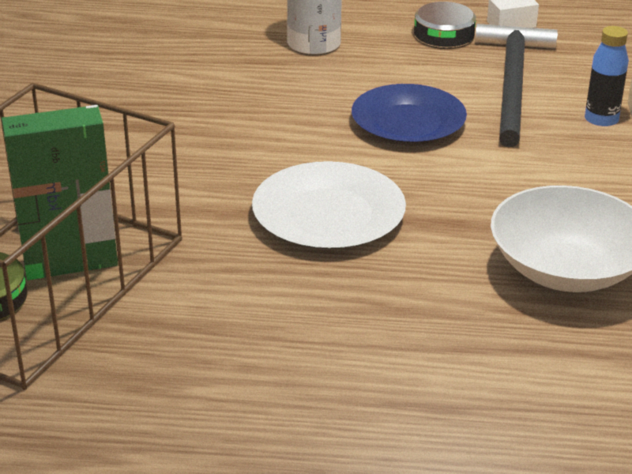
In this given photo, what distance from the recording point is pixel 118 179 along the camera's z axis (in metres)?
1.487

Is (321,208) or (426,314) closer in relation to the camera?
(426,314)

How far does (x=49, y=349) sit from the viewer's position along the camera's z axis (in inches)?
48.81

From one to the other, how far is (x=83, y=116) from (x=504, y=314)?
464 mm

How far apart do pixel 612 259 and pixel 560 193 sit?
3.71 inches

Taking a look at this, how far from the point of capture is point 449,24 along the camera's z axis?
1.743 meters

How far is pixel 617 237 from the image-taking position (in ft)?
4.478

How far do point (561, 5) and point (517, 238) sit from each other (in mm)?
627

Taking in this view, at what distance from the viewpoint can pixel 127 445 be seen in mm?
1134

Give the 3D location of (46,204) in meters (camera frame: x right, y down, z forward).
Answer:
(-0.271, -0.033, 1.282)

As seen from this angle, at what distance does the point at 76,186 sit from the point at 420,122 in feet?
1.616

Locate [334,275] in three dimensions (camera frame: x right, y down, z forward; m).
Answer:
(0.019, 0.040, 1.340)

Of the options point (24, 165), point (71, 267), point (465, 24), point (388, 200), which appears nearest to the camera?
point (24, 165)

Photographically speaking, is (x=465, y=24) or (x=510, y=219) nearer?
(x=510, y=219)

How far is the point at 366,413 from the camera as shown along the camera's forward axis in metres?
1.170

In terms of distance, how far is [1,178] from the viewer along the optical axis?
1.488 m

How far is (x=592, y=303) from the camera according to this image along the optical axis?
1.304 m
